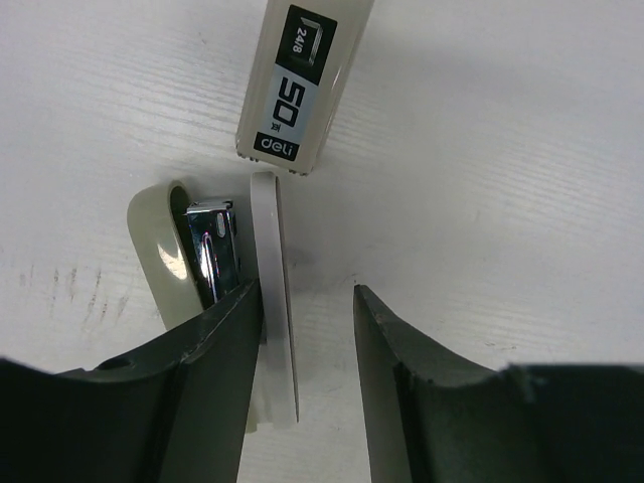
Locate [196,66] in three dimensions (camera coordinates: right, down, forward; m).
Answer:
(-0.044, -0.063, 0.139)

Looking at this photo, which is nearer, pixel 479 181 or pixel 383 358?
pixel 383 358

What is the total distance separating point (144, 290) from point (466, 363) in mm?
134

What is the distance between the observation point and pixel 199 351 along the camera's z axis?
0.081 m

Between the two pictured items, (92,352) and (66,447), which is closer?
(66,447)

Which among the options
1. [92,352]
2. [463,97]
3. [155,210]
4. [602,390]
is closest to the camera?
[602,390]

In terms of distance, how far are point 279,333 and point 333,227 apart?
0.048 metres

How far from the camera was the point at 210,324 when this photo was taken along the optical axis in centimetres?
9.8

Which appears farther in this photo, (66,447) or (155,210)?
(155,210)

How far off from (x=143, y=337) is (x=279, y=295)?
0.074m

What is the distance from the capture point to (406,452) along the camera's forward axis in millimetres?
62

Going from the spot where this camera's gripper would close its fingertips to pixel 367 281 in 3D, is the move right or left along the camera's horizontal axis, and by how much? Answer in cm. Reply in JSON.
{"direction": "right", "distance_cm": 2.6}

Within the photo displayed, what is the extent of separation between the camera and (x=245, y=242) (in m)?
0.159

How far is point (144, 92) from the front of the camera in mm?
141

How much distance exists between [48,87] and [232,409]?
12.7 centimetres

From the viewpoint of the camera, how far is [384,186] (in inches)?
6.25

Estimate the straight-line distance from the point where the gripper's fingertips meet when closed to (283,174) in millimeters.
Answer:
46

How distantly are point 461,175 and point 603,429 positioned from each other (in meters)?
0.141

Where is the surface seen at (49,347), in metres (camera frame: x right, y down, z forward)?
(-0.116, 0.044, 0.168)

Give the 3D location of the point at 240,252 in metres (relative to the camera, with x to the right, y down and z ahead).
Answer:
(-0.032, 0.002, 0.160)

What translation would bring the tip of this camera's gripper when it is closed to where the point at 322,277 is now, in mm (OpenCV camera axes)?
(6, -4, 19)

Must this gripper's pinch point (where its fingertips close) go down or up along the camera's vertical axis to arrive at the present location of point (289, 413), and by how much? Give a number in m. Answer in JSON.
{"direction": "down", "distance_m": 0.048}

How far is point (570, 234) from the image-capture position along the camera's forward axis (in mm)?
172

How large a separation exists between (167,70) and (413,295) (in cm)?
13.2

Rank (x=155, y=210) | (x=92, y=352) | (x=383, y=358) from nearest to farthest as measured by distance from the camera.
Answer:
(x=383, y=358), (x=155, y=210), (x=92, y=352)

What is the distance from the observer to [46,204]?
0.491 ft

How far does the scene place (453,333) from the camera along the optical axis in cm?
18.3
